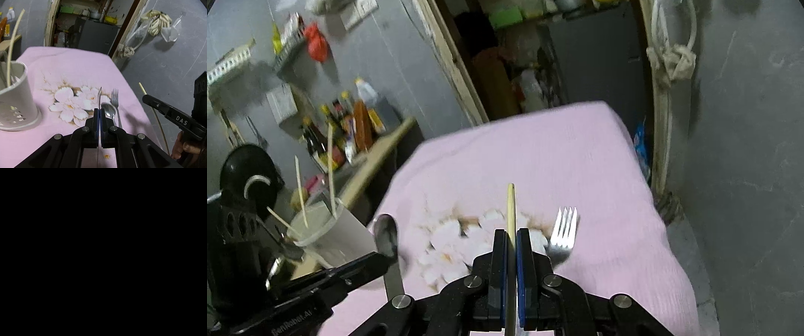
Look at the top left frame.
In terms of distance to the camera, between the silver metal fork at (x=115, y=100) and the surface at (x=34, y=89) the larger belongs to the silver metal fork at (x=115, y=100).
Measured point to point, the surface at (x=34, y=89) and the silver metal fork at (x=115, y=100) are 24.4 centimetres apart.
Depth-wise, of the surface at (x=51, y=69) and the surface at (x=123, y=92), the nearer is the surface at (x=51, y=69).
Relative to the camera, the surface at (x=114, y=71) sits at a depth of 41.3 centimetres.
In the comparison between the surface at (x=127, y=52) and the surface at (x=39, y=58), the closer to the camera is the surface at (x=39, y=58).
